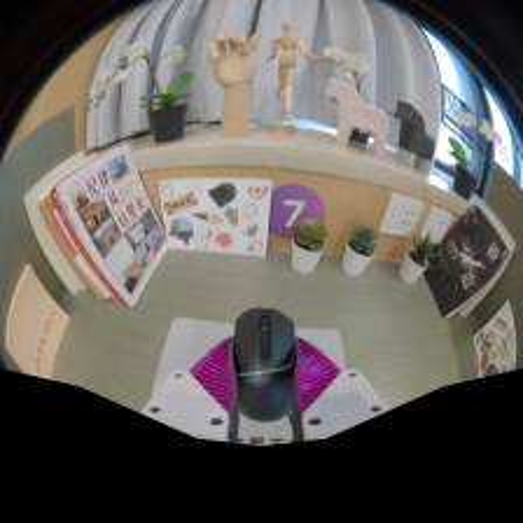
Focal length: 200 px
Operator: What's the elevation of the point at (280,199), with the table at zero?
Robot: about 11.3 centimetres
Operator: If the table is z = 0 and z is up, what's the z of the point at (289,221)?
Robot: about 6.9 centimetres
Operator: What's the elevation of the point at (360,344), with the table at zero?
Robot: about 0.0 centimetres
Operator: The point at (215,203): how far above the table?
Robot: about 10.2 centimetres
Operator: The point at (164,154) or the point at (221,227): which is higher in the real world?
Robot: the point at (164,154)
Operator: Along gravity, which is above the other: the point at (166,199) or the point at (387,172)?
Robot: the point at (387,172)
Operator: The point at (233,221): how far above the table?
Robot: about 6.8 centimetres
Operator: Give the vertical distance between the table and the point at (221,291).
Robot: about 0.0 centimetres
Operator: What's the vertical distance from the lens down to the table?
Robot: about 27.2 centimetres
